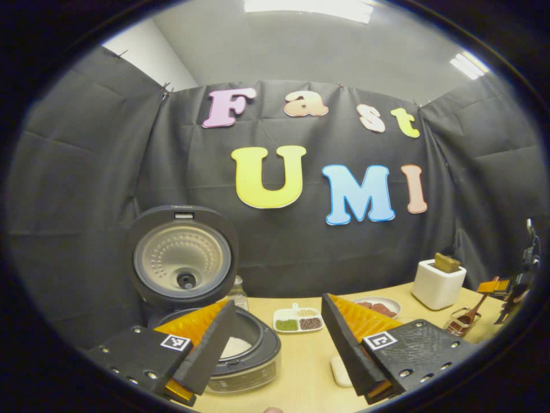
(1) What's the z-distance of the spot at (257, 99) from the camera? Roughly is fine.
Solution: 937mm
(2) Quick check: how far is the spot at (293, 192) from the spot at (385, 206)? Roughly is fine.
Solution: 510mm
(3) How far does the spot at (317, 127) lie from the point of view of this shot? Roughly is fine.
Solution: 900mm
